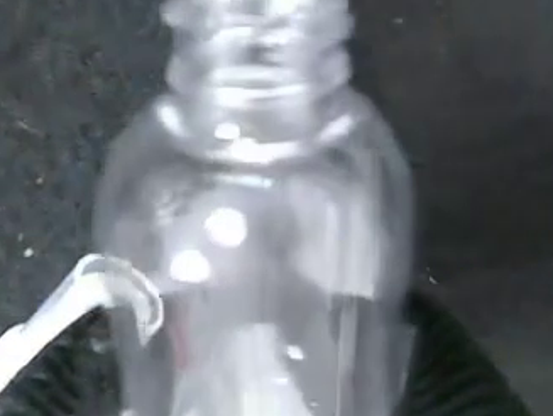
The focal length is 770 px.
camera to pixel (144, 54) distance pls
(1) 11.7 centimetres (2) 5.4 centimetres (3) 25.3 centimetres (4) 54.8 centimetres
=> 1
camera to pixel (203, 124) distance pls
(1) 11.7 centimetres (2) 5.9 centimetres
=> 1
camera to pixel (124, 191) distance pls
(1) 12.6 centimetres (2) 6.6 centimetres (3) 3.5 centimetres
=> 1
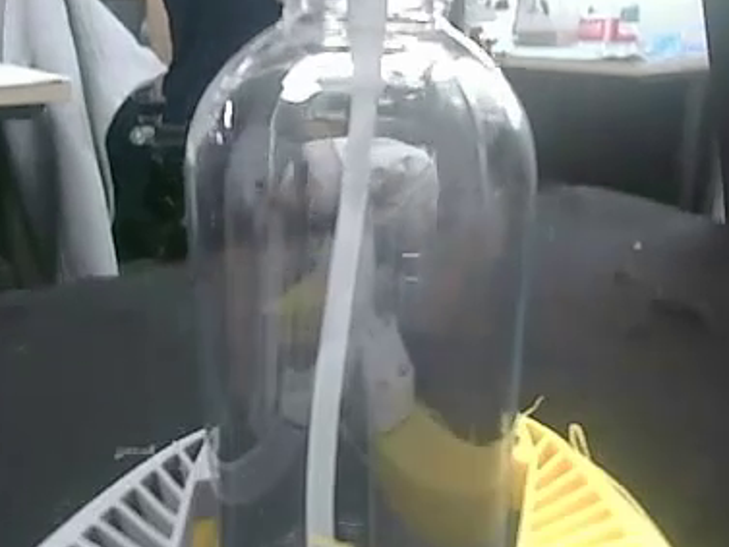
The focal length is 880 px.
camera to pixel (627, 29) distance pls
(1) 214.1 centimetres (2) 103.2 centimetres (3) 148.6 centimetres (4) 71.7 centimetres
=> 1
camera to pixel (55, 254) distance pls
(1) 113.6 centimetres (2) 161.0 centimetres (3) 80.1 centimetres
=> 2
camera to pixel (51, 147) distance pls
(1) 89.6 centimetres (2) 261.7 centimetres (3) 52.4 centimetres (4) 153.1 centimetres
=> 4
